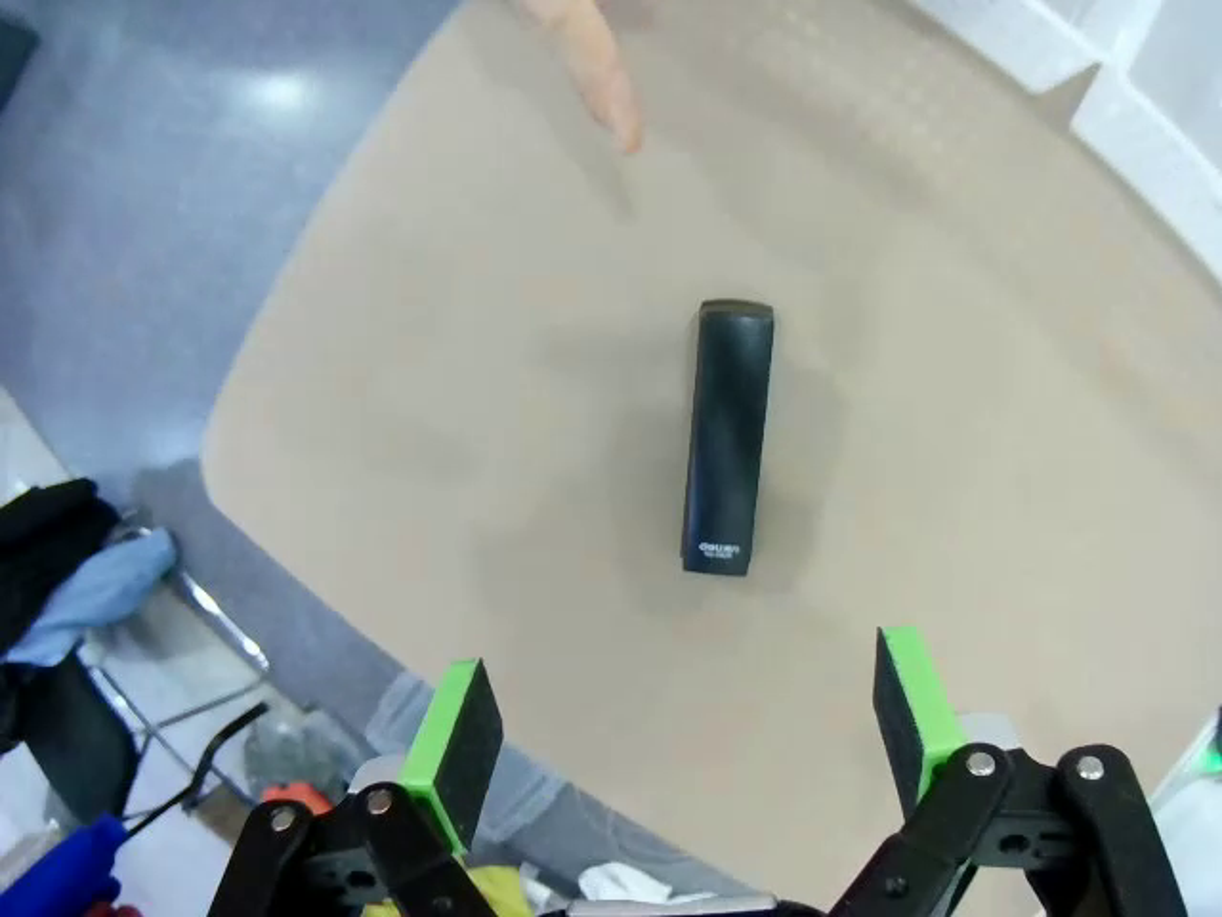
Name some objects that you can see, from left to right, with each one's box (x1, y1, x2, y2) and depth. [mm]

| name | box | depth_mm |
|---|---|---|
| black cloth | [0, 480, 118, 657] | 1131 |
| blue cloth | [6, 529, 178, 667] | 1238 |
| orange plastic object | [262, 781, 332, 816] | 1208 |

